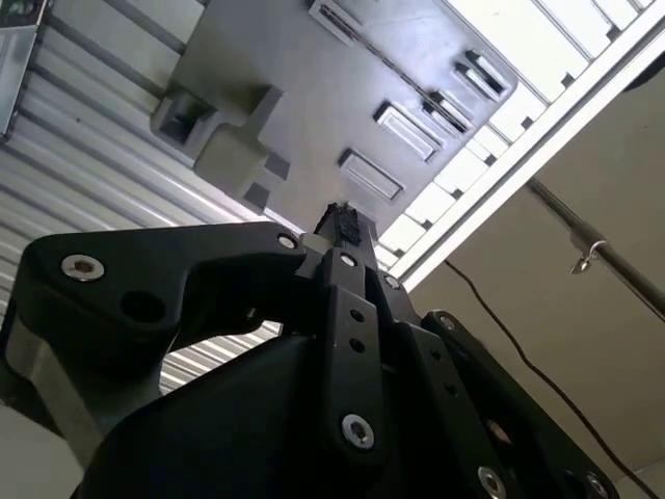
measured depth of point x=595, y=391 = 1.8 meters
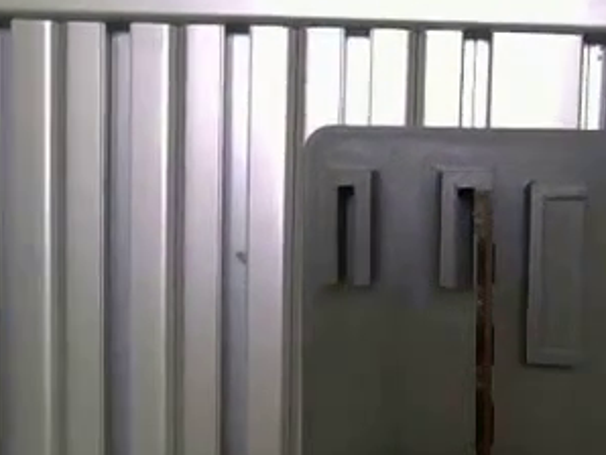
measured depth of point x=200, y=29 = 0.3 meters
